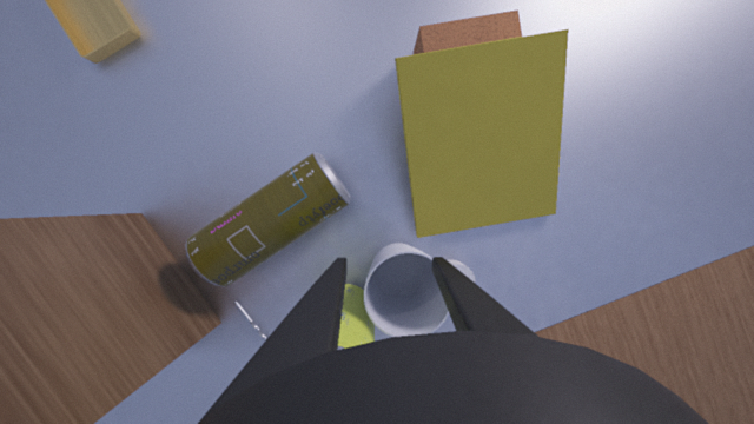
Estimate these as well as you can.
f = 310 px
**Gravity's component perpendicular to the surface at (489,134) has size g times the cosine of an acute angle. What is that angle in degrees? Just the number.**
20

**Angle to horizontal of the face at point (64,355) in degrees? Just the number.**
90

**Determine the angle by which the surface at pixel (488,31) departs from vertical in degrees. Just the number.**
90

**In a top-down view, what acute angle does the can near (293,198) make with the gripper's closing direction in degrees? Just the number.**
34

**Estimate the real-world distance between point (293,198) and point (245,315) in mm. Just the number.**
133

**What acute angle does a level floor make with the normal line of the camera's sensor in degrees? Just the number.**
88

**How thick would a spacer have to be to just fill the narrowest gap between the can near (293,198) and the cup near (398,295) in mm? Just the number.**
50

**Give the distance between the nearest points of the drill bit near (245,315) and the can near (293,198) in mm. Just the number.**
27

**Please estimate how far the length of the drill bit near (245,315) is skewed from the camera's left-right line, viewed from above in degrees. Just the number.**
52

